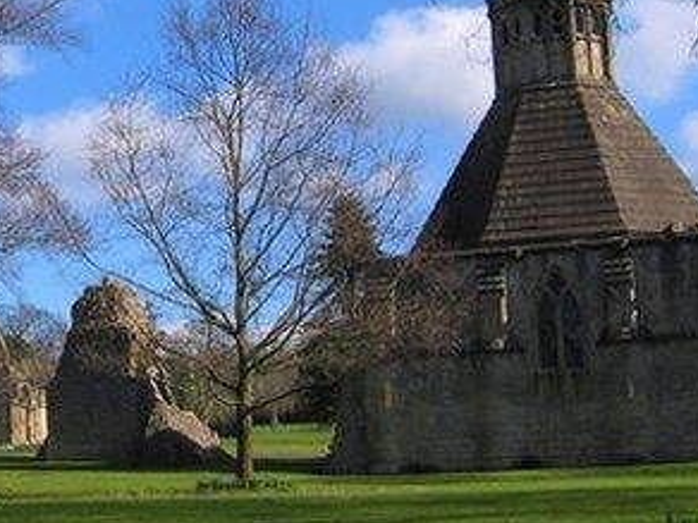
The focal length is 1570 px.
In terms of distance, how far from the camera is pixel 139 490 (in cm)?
2841

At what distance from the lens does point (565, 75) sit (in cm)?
4944

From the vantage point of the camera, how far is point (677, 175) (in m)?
48.9

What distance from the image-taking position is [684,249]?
143 feet

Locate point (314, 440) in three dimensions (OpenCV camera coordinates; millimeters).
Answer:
(-1573, 8138, 71539)

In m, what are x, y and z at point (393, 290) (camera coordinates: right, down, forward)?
(0.94, 0.61, 33.87)

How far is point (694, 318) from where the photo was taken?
142ft

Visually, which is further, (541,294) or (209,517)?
(541,294)

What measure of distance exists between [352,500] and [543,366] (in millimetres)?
20921

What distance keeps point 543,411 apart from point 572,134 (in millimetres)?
8871

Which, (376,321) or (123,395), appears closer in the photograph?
(376,321)

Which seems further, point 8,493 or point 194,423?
point 194,423

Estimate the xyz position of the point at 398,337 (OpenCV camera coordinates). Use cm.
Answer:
(101, 159, 3302)

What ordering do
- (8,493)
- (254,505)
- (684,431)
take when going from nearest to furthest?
1. (254,505)
2. (8,493)
3. (684,431)

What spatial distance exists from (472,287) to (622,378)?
187 inches

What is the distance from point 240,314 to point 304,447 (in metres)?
31.5

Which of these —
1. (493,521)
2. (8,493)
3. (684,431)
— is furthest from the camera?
(684,431)

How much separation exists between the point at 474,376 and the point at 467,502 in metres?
21.6

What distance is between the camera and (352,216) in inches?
1258

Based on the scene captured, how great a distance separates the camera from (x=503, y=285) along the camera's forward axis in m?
44.1

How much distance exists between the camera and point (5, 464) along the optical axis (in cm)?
4715

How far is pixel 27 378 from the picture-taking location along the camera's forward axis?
231ft

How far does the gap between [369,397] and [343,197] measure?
14.2 meters
